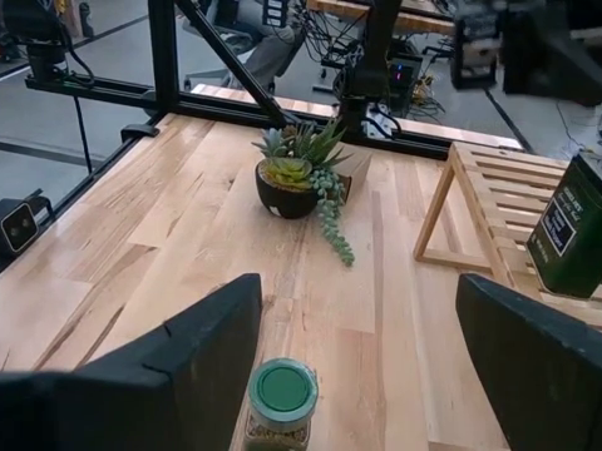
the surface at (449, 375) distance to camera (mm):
395
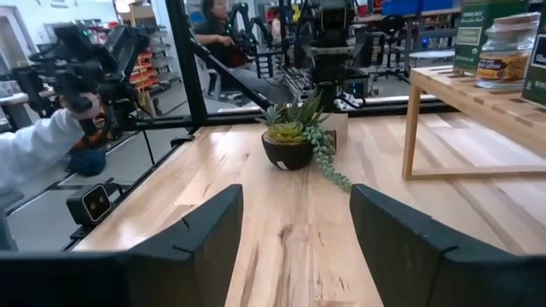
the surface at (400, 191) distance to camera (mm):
400
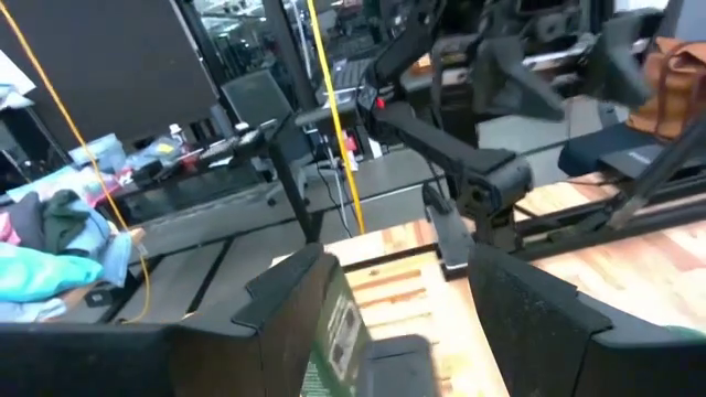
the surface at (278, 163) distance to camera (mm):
1989
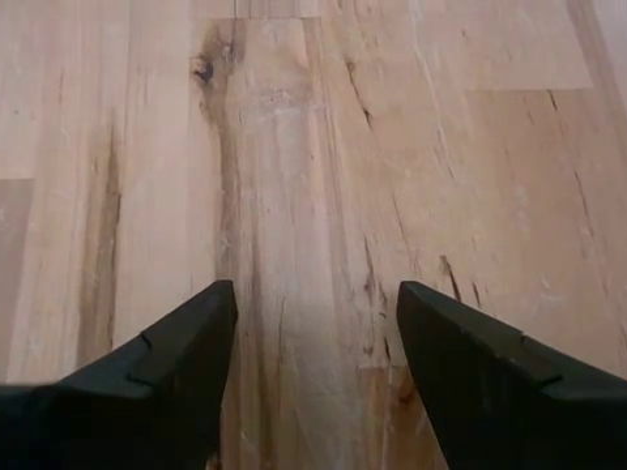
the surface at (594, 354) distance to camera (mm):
110
